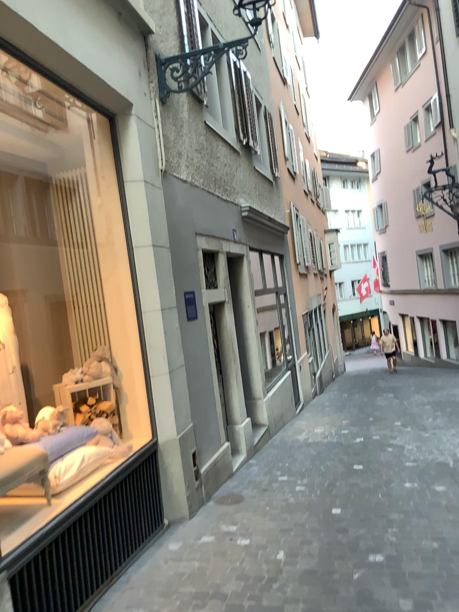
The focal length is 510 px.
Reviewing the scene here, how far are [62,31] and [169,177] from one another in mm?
1705

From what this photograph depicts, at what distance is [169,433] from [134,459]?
0.54 m

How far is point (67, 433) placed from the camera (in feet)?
11.0

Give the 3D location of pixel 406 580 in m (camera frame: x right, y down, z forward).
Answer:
(1.00, 1.58, 2.90)

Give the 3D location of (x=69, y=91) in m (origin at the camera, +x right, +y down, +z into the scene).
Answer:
(-1.12, -1.48, 3.53)

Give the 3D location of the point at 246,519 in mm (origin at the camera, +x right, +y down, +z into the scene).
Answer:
(125, 1698, 4020)

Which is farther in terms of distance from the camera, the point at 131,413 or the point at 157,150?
the point at 157,150

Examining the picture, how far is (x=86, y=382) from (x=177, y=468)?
1.04 metres

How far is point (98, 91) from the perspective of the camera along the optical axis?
12.0 ft

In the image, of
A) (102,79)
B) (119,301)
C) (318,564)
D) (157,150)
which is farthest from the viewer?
(157,150)

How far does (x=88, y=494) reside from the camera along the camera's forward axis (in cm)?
304

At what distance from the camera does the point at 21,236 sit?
14.1 feet

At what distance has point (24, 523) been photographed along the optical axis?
2.50m

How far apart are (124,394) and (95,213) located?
152 cm

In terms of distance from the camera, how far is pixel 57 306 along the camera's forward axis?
465 centimetres

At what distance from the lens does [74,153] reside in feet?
14.6

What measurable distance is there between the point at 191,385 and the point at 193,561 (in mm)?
1779

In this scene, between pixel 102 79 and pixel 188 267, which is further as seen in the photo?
pixel 188 267

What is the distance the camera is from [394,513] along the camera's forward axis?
12.7 ft

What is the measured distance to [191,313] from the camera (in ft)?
15.9

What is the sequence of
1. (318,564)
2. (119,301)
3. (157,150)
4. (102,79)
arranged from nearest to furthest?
(318,564) → (102,79) → (119,301) → (157,150)

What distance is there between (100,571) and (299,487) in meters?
2.06

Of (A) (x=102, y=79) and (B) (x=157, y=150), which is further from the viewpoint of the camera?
(B) (x=157, y=150)
